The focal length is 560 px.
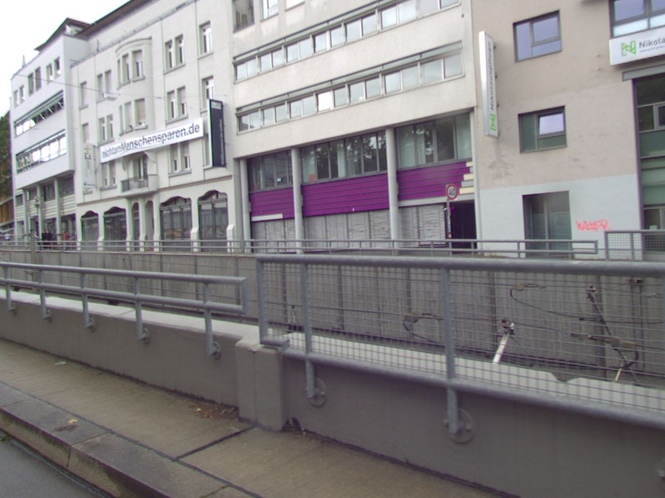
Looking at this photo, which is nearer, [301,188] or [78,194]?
[301,188]

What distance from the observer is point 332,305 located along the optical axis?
46.1 ft

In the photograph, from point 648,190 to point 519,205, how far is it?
455 cm

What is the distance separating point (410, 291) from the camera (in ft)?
41.1

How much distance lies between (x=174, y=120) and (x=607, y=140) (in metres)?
27.5

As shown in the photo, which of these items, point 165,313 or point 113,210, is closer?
point 165,313

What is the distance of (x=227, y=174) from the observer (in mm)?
34171

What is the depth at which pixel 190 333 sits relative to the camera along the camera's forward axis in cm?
1817

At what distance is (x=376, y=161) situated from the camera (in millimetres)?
31478

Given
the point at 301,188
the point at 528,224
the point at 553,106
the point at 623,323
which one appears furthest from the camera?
the point at 301,188

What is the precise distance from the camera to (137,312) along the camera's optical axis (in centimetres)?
2010

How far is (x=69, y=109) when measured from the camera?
4688cm

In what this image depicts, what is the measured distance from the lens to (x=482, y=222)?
935 inches

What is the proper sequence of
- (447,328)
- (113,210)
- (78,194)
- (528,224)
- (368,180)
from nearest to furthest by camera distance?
(447,328) → (528,224) → (368,180) → (113,210) → (78,194)

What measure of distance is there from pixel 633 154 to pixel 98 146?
3843 centimetres

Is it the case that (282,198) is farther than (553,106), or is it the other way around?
(282,198)

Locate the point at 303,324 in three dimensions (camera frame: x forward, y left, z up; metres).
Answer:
(14.75, 0.76, -1.93)

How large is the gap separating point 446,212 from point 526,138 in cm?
500

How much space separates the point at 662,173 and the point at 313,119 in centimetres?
1637

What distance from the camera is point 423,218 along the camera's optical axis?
26.5 meters

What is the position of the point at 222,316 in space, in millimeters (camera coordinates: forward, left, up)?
(16941, 3309, -1962)

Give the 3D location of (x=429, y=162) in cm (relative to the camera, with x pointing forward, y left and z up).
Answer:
(3148, -545, 475)

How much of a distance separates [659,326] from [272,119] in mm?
29857
